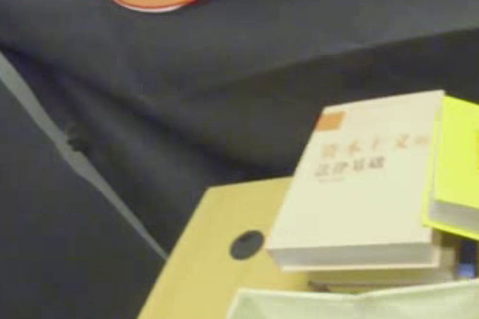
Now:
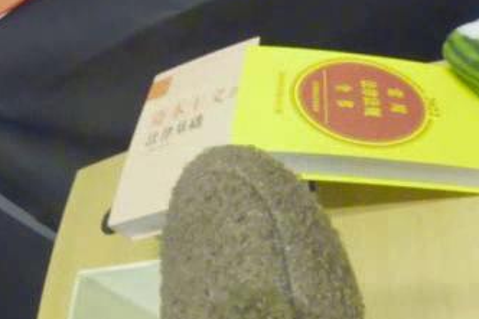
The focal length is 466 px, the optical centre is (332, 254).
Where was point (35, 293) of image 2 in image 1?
[122, 302]
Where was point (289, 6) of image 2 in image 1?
[470, 62]
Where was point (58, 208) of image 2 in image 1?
[176, 222]
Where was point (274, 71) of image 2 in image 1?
[471, 128]
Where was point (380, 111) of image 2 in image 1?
out of view
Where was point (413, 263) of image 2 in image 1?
out of view
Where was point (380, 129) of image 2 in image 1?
out of view
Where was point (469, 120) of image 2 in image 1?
out of view
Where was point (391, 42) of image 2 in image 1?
out of view
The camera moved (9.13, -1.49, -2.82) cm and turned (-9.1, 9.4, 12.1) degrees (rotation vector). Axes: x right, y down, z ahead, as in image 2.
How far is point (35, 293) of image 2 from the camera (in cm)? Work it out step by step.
Match in image 1: (122, 302)
Lens distortion: too large to triangulate
Depth ~ 91.9 cm
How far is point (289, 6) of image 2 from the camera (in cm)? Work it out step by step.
Match in image 1: (470, 62)
Lens distortion: too large to triangulate
Depth ~ 55.5 cm
